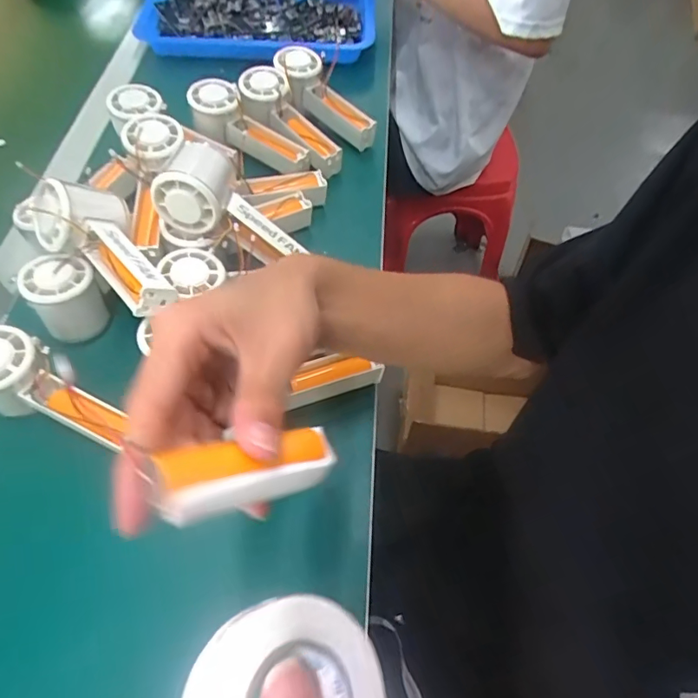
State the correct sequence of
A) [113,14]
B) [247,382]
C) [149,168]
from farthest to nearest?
1. [113,14]
2. [149,168]
3. [247,382]

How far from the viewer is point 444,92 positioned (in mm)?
841

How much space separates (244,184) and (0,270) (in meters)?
0.26

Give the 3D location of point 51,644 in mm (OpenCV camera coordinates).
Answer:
(-205, 204, 330)

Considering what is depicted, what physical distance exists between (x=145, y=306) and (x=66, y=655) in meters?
0.25

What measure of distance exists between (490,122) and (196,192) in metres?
0.66

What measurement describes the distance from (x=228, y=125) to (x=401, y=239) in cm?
56.5

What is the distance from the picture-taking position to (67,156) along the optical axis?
2.060 ft

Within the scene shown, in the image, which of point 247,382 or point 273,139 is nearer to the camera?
point 247,382

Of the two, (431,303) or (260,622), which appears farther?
(431,303)

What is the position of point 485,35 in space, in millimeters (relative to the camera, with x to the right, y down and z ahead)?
(213, -484, 792)

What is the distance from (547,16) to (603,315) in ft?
1.84

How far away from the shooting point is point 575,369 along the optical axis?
1.024 ft

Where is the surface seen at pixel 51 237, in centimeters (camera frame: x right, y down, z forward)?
(-24.3, -9.1, 40.9)

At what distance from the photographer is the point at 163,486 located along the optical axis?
6.55 inches

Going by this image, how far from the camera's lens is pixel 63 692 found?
0.32 meters

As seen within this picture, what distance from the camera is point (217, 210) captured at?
423 mm

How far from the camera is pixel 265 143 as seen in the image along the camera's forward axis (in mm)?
569

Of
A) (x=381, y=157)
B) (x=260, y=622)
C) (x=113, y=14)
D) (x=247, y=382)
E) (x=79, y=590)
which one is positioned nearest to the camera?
(x=260, y=622)

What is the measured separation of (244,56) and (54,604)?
70.5cm

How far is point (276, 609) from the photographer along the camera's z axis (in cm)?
17.1

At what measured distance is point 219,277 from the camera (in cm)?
43.4

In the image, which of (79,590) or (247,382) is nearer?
(247,382)
